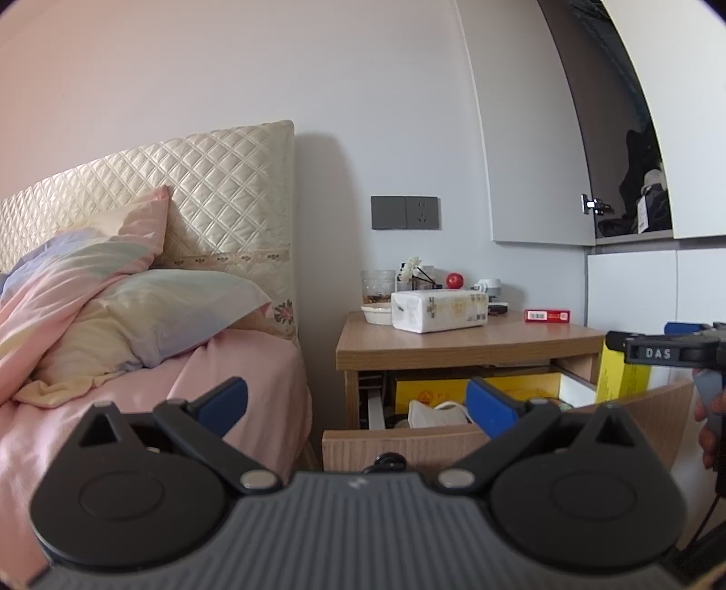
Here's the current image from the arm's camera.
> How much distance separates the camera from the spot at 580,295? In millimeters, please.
859 millimeters
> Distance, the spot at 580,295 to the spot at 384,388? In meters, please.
0.763 meters
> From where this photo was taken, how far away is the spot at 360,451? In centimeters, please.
22.8 centimeters
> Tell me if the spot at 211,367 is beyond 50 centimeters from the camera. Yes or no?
no
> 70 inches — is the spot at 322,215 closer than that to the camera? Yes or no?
yes
